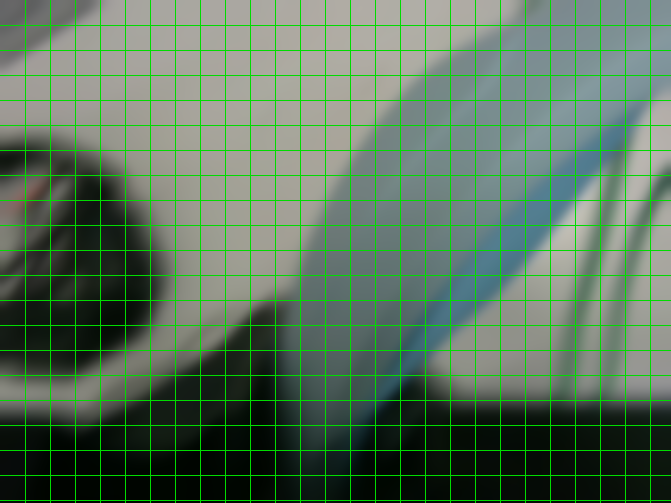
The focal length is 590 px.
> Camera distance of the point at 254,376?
8.6 cm
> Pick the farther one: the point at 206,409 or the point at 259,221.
The point at 259,221
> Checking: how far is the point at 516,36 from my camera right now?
8.0 cm
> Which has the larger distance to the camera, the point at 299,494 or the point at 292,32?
The point at 292,32
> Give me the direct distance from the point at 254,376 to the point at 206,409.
1.3 cm
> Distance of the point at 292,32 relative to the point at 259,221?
15.4 cm
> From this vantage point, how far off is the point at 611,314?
42.4 cm
